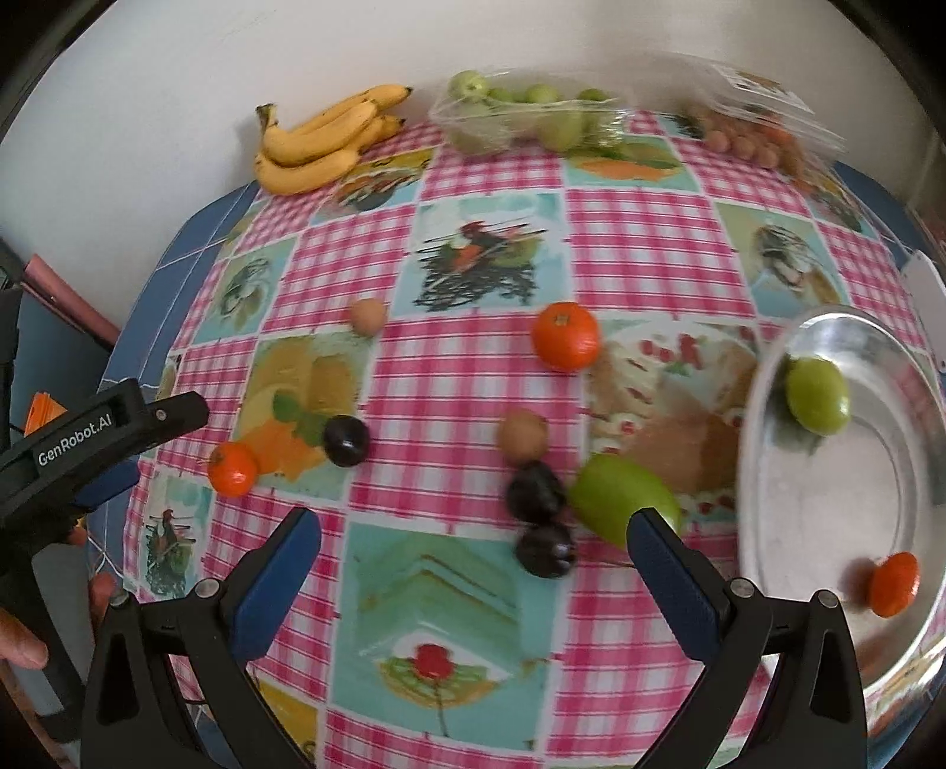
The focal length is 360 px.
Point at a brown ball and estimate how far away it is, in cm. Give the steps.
Position in the image: (524, 430)
Edge pixels: (522, 407), (522, 464)
Size in the image = 464 - 407 = 57 px
True size ≈ 2.7 cm
Distance from the camera = focal length · true size / size in the image = 360 · 2.7 / 57 = 17.1 cm
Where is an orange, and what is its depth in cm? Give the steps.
Position in the image: (566, 338)
Edge pixels: (565, 301), (565, 371)
Size in the image = 371 - 301 = 70 px
True size ≈ 3.6 cm
Distance from the camera = focal length · true size / size in the image = 360 · 3.6 / 70 = 18.5 cm
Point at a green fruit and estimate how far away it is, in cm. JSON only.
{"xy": [612, 487], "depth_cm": 13.9}
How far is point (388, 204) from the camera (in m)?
0.29
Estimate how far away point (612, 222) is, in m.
0.23
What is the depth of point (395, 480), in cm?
19.5
